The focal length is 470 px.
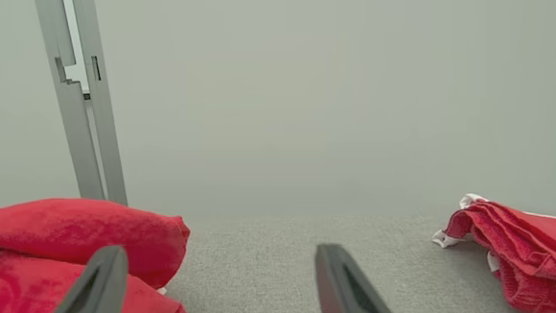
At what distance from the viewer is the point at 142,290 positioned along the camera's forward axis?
246mm

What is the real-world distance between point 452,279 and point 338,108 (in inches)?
16.55

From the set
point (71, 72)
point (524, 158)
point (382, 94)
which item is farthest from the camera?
point (524, 158)

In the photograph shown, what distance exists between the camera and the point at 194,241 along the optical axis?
0.423 metres

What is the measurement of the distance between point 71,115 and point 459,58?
1.900 feet

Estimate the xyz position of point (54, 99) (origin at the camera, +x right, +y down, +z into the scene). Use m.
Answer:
(-0.339, -0.089, 0.692)

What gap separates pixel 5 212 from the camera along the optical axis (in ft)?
0.736

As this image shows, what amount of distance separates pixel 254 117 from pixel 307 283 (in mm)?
417

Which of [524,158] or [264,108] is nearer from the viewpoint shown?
[264,108]

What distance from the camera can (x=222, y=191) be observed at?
0.773 meters

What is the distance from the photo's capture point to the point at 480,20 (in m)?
0.735

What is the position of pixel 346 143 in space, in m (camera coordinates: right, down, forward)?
(0.103, -0.017, 0.770)

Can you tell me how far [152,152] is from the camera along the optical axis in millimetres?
738

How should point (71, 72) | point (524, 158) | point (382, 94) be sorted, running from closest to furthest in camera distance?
1. point (71, 72)
2. point (382, 94)
3. point (524, 158)

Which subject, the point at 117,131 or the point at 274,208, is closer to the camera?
the point at 117,131

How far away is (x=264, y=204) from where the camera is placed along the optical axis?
2.583 ft

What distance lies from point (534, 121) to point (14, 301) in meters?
0.786

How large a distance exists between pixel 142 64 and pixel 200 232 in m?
0.350

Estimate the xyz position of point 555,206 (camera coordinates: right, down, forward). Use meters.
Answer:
(0.451, 0.086, 0.846)

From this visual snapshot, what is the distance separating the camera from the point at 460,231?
1.312 feet

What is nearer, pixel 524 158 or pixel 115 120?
pixel 115 120

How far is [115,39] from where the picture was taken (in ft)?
2.229

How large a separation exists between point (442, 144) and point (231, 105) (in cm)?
33.3
